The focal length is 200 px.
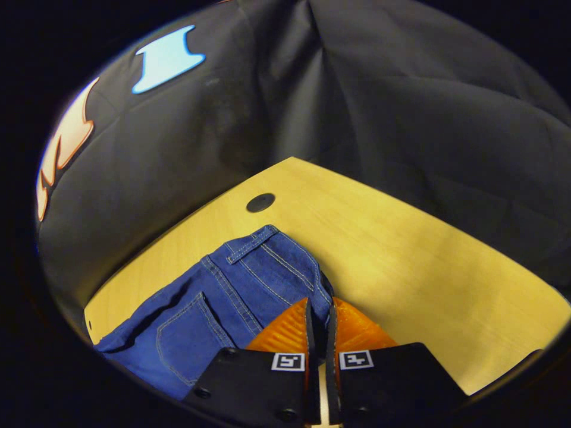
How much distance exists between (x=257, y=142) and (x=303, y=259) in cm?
33.1

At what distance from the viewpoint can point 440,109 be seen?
28.5 cm

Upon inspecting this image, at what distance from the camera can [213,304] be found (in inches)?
7.08

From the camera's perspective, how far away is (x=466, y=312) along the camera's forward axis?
0.287 feet

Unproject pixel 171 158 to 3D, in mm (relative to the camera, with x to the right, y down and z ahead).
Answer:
(-227, -119, 303)

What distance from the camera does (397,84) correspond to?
0.321 m

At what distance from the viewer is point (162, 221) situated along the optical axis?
1.183ft

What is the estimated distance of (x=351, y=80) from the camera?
1.286 ft

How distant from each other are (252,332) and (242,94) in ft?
1.431

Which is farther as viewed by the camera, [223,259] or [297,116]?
[297,116]

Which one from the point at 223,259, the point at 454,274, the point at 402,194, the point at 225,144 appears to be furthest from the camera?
the point at 402,194

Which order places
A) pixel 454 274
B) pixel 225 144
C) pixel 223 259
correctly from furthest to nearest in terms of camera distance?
pixel 225 144 → pixel 223 259 → pixel 454 274

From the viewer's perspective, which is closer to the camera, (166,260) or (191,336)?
(191,336)

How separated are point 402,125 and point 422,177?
18.9cm

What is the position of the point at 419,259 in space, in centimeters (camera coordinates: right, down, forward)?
(13.5, 5.4, 15.4)

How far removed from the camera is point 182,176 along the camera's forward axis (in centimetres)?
33.9

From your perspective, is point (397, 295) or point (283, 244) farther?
point (283, 244)

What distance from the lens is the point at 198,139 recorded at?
1.043ft

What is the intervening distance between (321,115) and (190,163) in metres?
0.355

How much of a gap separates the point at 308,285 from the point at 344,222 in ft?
0.355

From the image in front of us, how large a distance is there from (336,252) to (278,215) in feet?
0.394

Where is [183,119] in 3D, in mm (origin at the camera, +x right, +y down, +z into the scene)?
(-200, -194, 273)

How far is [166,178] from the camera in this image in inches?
12.59
